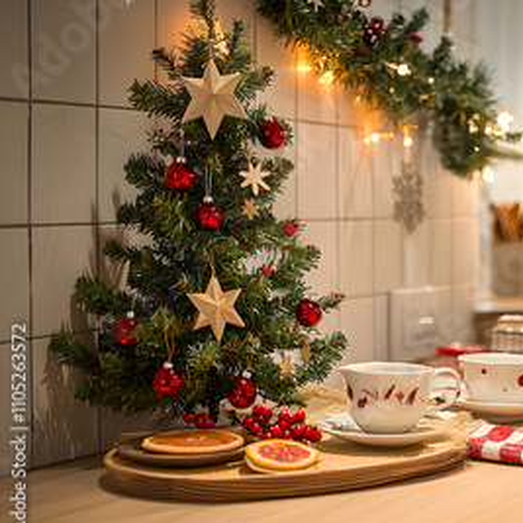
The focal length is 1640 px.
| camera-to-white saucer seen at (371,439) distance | 1.87 metres |
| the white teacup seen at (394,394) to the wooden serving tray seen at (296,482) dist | 0.19 metres |
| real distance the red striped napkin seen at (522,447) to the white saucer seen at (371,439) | 0.17 metres |
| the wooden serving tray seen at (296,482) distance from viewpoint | 1.74 metres |
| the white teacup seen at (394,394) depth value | 1.88 metres |
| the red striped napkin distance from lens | 1.89 metres |
